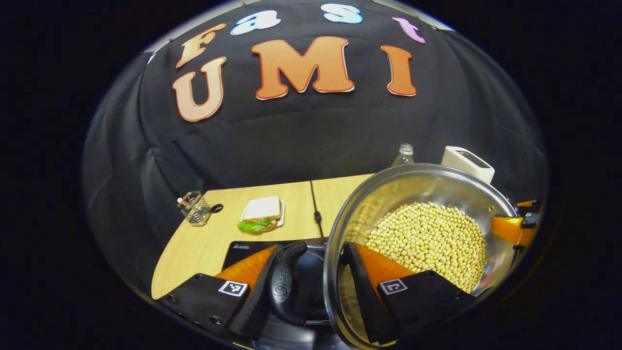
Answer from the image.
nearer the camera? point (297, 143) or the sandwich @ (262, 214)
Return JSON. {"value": "sandwich @ (262, 214)"}
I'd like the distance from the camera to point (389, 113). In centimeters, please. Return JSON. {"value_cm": 48.0}
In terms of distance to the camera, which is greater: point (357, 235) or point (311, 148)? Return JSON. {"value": "point (311, 148)"}
